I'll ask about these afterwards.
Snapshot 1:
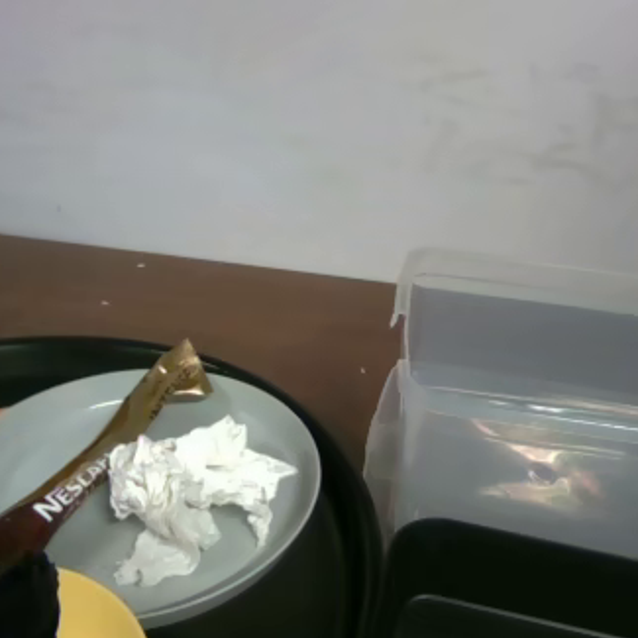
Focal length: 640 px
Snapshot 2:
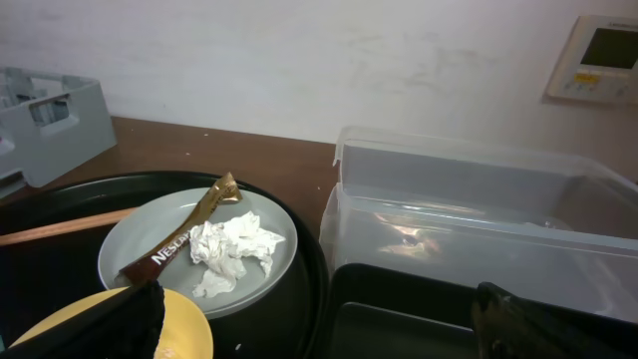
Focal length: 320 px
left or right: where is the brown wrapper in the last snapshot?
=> Left
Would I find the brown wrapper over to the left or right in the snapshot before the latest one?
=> Left
